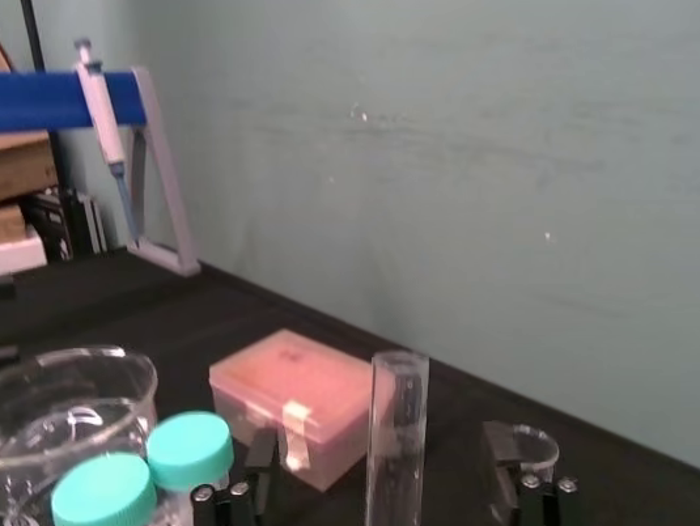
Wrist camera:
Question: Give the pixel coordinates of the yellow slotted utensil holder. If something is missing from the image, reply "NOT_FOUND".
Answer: NOT_FOUND

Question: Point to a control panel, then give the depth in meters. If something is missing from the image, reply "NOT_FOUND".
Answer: NOT_FOUND

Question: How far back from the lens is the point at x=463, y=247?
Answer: 0.782 meters.

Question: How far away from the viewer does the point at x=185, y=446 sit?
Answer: That's 0.211 meters.

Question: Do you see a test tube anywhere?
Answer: Yep

